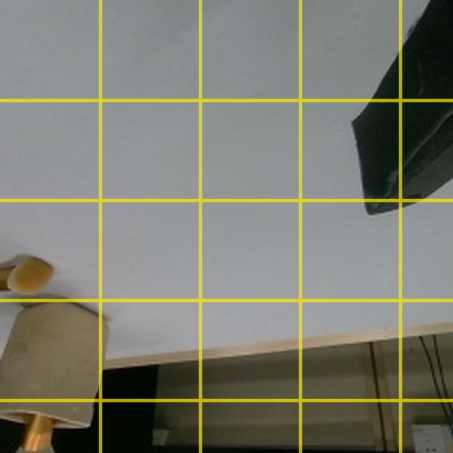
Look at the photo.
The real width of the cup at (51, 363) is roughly 0.10m.
